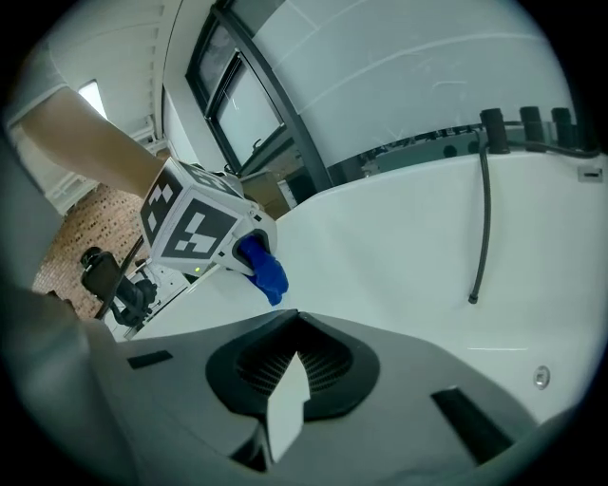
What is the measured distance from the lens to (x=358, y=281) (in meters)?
0.38

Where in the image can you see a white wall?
(408, 57)

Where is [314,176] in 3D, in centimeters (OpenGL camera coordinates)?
(8.0, 41.1, -87.5)

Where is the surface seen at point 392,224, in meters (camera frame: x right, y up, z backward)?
(0.197, 0.034, -0.282)

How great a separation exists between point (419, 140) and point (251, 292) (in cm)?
89.6

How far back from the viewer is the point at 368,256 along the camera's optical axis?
346mm

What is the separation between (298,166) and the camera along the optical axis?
103.7 centimetres

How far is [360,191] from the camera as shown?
0.30m

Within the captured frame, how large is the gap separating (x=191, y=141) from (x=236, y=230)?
68.98 inches

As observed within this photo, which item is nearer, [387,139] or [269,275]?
[269,275]

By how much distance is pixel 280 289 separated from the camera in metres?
0.23

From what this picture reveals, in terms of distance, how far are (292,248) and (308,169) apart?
2.413 ft

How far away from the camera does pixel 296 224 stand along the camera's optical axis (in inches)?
13.55

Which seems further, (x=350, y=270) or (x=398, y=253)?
(x=350, y=270)

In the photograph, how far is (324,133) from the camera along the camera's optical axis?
73.4 centimetres

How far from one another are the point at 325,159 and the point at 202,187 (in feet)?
3.01

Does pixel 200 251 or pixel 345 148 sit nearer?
pixel 200 251

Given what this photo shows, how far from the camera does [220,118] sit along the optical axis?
3.526 ft

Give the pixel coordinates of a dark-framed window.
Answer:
[237, 103]
